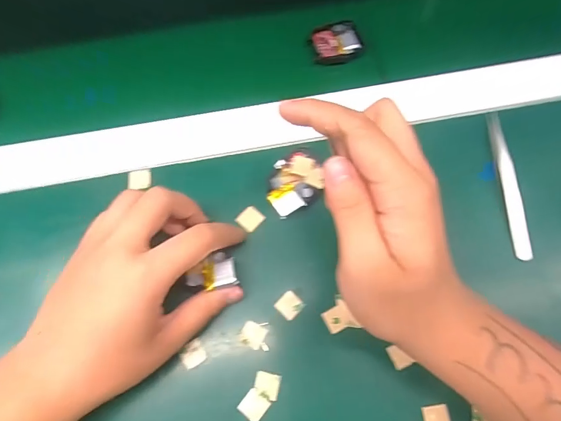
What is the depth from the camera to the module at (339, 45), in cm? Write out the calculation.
Edge pixels: (313, 53), (361, 39)
Physical size parallel to the image plane ≈ 4.4 cm
Apparent size = √((361 − 313)² + (53 − 39)²) = 50 px
Focal length ≈ 390 px
Depth = focal length × physical size / apparent size = 390 × 4.4 / 50 = 34.3 cm
